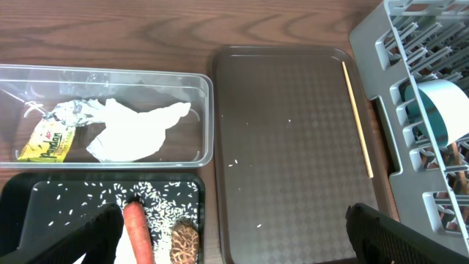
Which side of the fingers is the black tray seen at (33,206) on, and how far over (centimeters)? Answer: left 30.0
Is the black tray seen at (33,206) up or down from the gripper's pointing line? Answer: down
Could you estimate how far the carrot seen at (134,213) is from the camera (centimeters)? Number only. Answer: 33.9
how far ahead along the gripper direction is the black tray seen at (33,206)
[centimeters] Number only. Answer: 19.2
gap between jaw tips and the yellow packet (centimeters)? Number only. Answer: 34.8
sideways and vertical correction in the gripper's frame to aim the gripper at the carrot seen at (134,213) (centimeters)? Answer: left 14.6, then down 18.2
